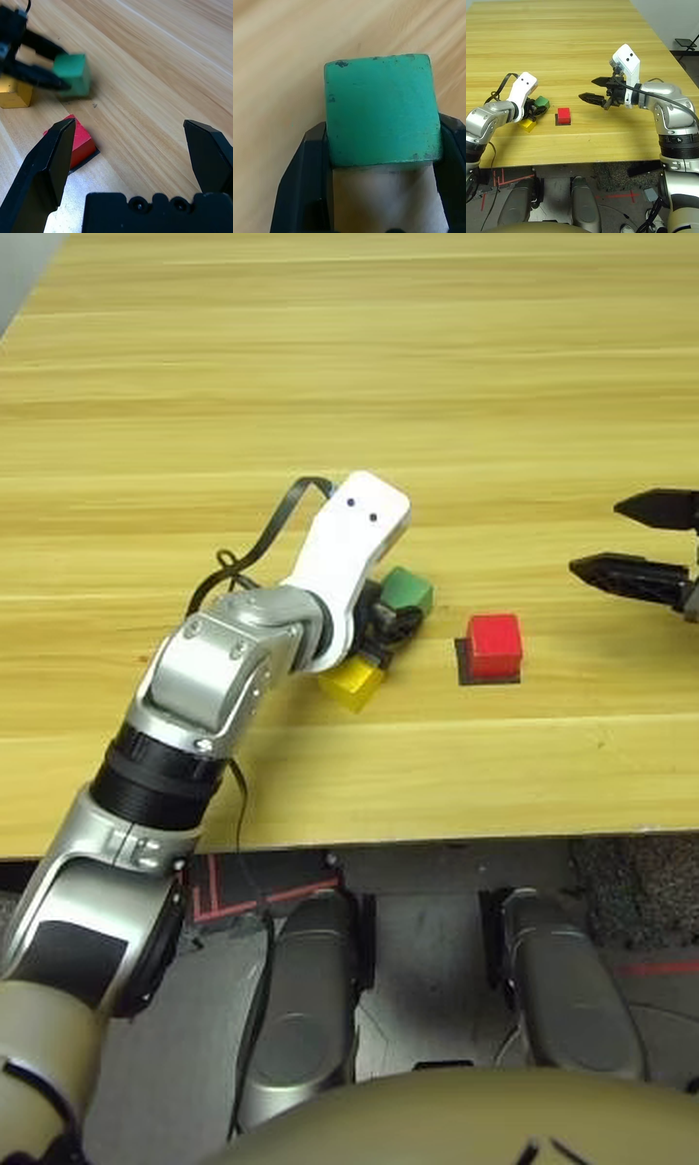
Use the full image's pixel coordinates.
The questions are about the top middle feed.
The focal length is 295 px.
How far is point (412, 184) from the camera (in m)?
0.14
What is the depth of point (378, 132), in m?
0.10
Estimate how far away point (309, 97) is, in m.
0.16
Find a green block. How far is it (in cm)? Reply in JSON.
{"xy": [382, 109], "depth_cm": 10.8}
